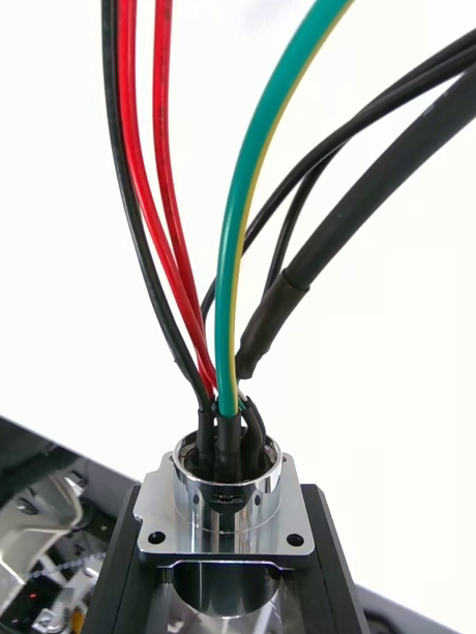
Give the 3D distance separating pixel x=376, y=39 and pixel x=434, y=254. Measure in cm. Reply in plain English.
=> Just about 5.7cm.
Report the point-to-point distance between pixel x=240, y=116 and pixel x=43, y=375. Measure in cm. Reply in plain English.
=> They're about 21.2cm apart.
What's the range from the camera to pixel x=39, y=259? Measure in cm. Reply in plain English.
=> Close to 19.2cm.
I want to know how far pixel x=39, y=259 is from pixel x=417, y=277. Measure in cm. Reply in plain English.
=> Around 16.5cm, point to point.
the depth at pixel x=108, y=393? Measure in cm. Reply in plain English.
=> About 23.6cm.
